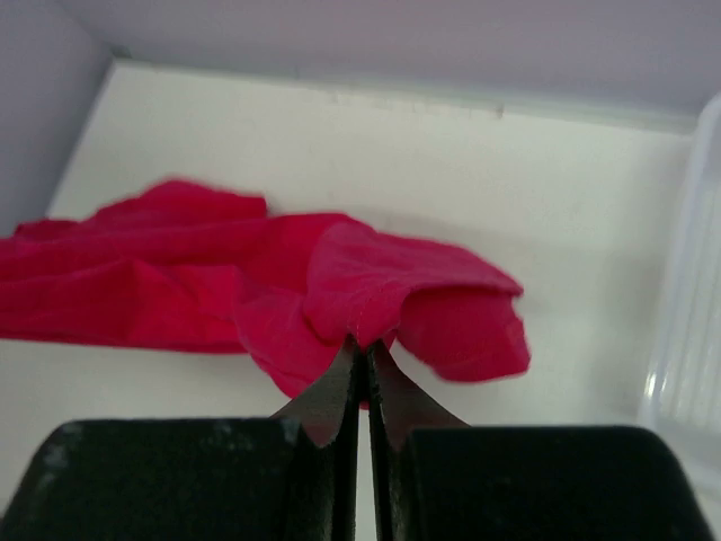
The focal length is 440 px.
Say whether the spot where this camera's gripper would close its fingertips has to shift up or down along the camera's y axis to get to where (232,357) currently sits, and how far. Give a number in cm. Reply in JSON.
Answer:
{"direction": "down", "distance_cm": 8.5}

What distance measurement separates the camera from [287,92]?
649 millimetres

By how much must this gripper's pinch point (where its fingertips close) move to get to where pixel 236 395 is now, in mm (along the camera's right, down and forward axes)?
(-167, 130, 407)

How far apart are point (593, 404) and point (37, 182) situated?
0.88 meters

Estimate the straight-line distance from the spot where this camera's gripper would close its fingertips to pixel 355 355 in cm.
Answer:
3.0

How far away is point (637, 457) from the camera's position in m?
0.03

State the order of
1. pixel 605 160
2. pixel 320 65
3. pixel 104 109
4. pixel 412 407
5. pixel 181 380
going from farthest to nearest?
1. pixel 104 109
2. pixel 320 65
3. pixel 181 380
4. pixel 605 160
5. pixel 412 407

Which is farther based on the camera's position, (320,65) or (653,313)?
(320,65)

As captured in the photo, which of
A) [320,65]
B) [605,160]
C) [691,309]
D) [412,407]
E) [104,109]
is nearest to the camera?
[412,407]

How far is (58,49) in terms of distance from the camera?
2.334ft

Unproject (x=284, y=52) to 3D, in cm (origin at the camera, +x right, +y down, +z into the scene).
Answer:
(-12.3, -32.6, 63.8)

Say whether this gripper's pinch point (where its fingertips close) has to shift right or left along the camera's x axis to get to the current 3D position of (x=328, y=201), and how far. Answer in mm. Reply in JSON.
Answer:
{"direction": "left", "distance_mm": 53}

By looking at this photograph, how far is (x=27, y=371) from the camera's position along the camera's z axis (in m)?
0.64

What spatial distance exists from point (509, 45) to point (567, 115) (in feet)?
0.37

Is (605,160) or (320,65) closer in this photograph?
(605,160)

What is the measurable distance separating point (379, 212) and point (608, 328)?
11.69 inches

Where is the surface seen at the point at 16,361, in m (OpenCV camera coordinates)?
(-0.528, 0.125, 0.654)

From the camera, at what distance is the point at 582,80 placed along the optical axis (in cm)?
51.3

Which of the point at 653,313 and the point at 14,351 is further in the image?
the point at 14,351

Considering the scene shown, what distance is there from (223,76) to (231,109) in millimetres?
68

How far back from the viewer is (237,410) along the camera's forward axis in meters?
0.55

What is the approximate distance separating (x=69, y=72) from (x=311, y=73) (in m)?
0.43

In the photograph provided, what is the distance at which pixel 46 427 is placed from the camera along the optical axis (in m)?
0.61

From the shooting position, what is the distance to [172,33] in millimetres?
675

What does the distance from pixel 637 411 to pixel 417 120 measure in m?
0.43

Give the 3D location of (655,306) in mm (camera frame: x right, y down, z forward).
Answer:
(303, 30, 465)

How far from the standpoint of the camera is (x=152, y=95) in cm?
71.4
